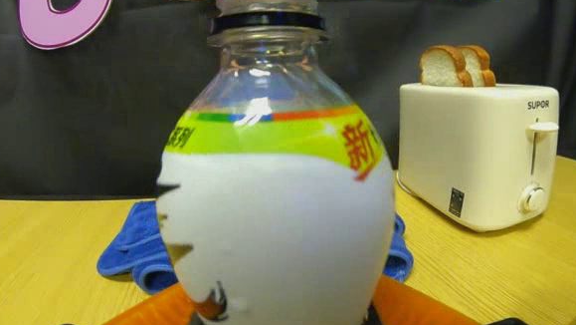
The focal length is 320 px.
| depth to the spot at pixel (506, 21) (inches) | 20.5 |
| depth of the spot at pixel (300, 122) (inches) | 2.7 |
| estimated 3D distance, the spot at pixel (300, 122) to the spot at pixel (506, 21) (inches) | 29.3 |
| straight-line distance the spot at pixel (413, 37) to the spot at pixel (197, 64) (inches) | 16.2 |
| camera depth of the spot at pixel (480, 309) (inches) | 7.5 |
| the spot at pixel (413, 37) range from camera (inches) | 21.4 |
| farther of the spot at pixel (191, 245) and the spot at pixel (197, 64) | spot at pixel (197, 64) |
